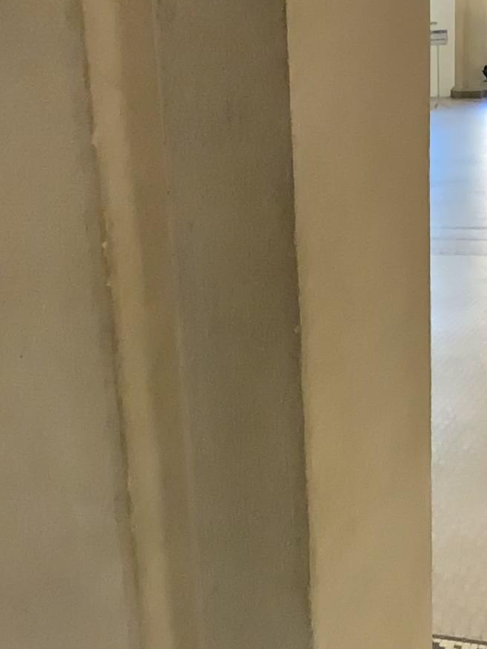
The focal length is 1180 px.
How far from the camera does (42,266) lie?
1491 mm

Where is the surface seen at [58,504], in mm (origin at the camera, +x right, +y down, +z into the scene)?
(-244, 238, 1563)

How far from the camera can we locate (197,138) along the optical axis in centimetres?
155

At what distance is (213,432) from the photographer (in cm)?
164

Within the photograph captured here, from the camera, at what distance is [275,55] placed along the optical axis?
1.55 m

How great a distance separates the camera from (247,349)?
1614 mm

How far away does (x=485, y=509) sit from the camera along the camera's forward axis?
155 inches

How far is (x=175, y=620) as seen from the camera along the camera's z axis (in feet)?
5.46

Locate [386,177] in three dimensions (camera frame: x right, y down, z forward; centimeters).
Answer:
(23, -24, 192)

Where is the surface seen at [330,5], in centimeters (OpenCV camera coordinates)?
(12, -43, 164)

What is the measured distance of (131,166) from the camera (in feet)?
5.14

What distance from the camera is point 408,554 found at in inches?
83.3
